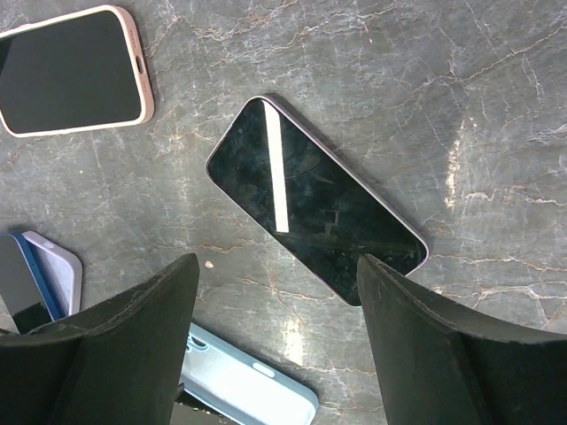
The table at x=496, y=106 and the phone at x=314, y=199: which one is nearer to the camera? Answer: The table.
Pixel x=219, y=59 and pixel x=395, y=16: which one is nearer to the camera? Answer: Pixel x=395, y=16.
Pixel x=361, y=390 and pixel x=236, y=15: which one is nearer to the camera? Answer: Pixel x=236, y=15.
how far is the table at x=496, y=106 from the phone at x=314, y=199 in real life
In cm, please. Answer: 10.9 cm.
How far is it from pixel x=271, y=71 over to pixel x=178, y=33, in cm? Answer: 6.8 cm.
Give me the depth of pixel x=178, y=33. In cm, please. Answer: 22.1 cm.
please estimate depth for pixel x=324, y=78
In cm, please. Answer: 20.1 cm.
